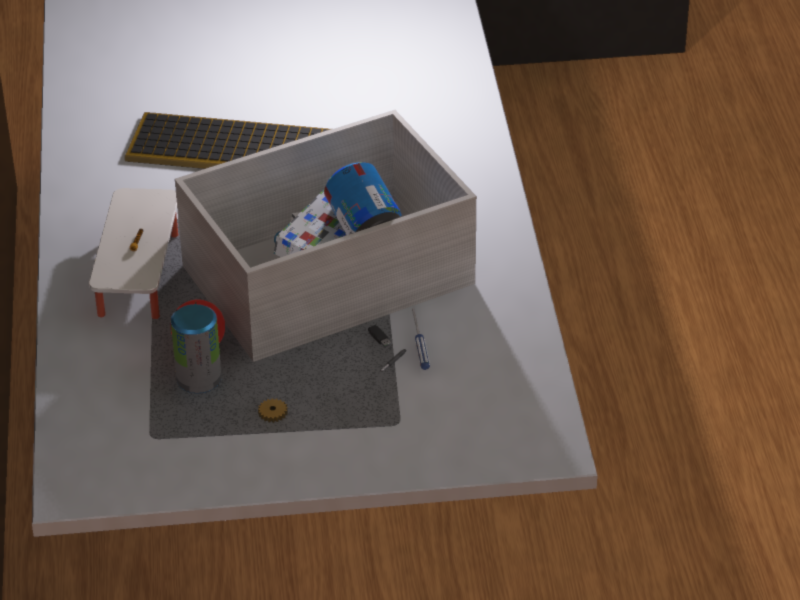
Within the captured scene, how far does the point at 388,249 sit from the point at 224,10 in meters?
0.926

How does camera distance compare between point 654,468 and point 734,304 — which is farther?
point 734,304

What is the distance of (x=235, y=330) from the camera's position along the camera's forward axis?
10.919 feet

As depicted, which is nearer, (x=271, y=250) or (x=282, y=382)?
(x=282, y=382)

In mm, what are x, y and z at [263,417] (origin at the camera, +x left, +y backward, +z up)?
(197, -3198, -170)

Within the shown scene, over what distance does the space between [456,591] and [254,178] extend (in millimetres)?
818

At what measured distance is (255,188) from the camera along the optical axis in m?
3.442

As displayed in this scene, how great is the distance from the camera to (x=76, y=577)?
3.782 m

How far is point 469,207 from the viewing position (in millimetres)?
3330

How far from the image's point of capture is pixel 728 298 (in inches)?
170.72

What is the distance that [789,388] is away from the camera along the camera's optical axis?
13.560ft

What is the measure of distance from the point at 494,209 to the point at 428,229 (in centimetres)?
28.9

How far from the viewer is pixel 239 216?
3459 millimetres

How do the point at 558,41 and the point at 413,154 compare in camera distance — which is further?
the point at 558,41

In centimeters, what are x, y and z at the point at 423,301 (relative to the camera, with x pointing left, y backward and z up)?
(-3.6, -339.9, -0.2)

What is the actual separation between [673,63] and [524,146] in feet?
1.534

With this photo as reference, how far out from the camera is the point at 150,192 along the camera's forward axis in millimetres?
3501
